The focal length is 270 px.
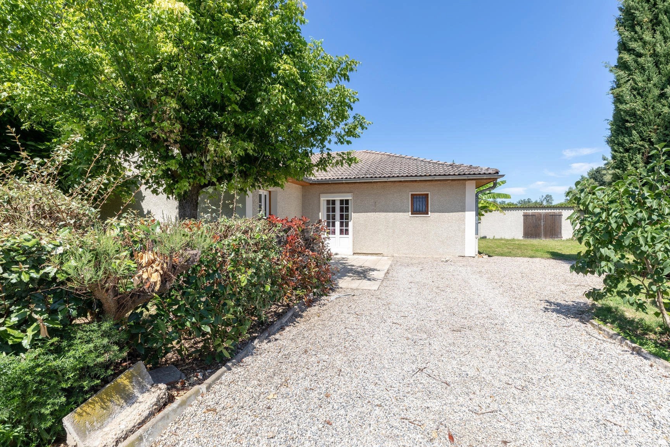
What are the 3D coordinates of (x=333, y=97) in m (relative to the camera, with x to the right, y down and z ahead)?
(-0.05, -3.40, 7.30)

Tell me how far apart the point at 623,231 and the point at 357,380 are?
14.2ft

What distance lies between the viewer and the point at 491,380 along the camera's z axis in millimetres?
3090

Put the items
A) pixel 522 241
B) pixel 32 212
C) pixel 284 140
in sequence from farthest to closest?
pixel 522 241, pixel 284 140, pixel 32 212

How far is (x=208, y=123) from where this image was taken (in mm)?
6398

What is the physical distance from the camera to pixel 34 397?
1825 millimetres

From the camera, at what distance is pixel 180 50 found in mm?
5133

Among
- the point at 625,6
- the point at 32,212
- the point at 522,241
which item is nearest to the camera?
the point at 32,212

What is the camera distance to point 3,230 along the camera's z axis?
205 cm

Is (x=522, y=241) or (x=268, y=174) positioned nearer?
(x=268, y=174)

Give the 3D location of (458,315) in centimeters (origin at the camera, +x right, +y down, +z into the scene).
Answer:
(236, 176, 516)

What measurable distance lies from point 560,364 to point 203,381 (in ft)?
14.3

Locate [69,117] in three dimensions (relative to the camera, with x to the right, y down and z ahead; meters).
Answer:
(-5.20, -2.08, 5.29)

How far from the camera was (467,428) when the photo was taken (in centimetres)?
237

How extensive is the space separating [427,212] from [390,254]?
254 cm

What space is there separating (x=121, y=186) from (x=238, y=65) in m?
4.19

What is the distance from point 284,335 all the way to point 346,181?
9.08 metres

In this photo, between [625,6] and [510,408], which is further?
[625,6]

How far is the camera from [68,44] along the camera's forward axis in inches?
209

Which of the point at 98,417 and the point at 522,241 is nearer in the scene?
the point at 98,417

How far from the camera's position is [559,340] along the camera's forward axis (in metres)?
4.11

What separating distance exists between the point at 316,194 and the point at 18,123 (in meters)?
9.78

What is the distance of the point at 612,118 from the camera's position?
9.59 metres
